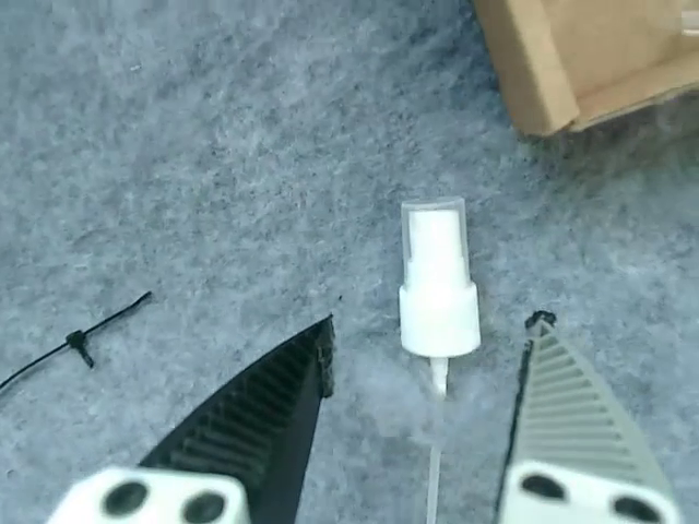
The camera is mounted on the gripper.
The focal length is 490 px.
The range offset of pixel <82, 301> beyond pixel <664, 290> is 1.1 inches.
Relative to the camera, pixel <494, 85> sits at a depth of 5.3 inches.
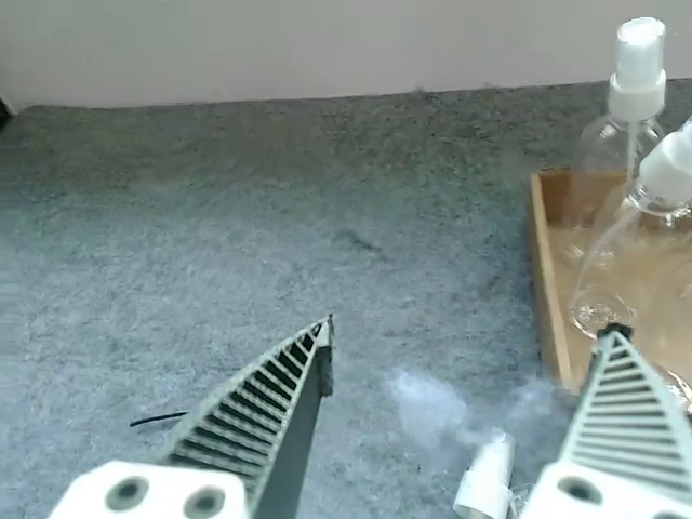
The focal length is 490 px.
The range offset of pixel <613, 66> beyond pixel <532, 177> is 4.1 inches.
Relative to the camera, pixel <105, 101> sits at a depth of 20.5 inches.
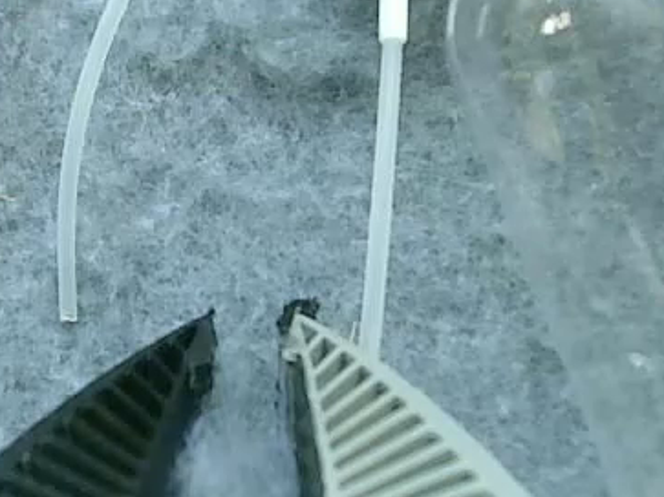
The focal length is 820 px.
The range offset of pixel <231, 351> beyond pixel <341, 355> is 0.8 inches.
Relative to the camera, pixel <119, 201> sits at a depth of 5.5 inches.
